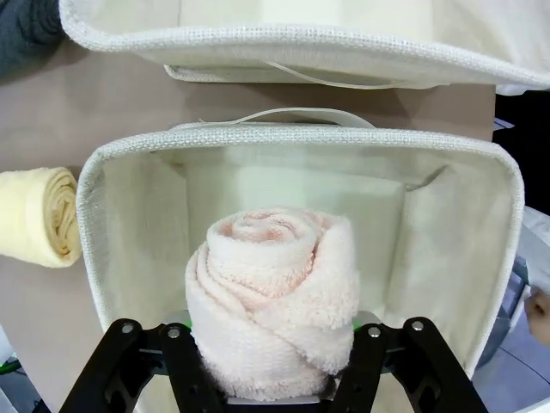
### Range to the pink towel near 273,284, in m? Just the number.
0.094

### If I'm looking through this camera, how far away is point 391,329, in m? Just the number.
0.102

### Distance of the pink towel near 273,284 relative to point 51,243, in m? Just the number.
0.187

### Is point 444,316 less than 0.4 metres away from where the picture was taken? (yes/no)
Yes

### Point 291,261 — depth, in m? Just the number.
0.096

### How much distance separates the camera from point 284,204, in m? Just the number.
0.241

